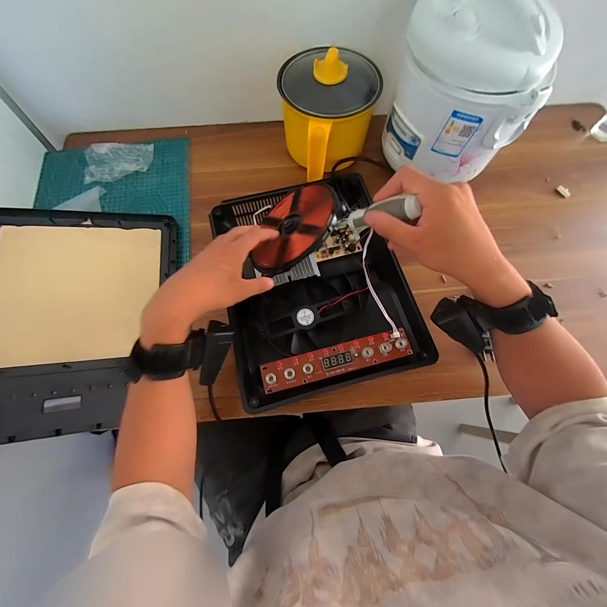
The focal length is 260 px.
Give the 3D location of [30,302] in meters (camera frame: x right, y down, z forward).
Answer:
(-0.409, -0.001, 0.394)

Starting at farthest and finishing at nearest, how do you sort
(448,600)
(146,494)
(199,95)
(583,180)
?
(199,95), (583,180), (146,494), (448,600)

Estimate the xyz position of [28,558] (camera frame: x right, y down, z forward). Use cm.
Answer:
(-46.3, 43.0, 44.3)

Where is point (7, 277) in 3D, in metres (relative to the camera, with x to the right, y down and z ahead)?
(-0.442, -0.039, 0.393)

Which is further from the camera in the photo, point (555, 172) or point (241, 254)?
point (555, 172)

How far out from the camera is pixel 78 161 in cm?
53.7

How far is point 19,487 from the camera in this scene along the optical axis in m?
0.439

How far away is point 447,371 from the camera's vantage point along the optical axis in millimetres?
406

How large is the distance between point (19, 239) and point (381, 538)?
625mm

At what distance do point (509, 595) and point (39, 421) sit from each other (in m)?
0.524

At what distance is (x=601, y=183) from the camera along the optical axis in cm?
52.0

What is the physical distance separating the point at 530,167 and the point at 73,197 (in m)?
0.941

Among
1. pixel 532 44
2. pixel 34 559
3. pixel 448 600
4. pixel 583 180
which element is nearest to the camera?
pixel 448 600

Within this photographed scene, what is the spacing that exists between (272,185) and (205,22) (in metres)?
0.387

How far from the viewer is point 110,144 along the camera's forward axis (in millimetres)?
517

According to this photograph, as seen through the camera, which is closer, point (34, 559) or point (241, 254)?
point (241, 254)

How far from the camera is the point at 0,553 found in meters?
0.408

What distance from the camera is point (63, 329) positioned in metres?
0.396

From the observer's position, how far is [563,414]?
274mm

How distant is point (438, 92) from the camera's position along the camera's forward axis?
0.378 metres

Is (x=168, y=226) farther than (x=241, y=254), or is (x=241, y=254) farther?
(x=168, y=226)

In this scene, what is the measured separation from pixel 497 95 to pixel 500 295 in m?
0.307

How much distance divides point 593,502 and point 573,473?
0.028 m
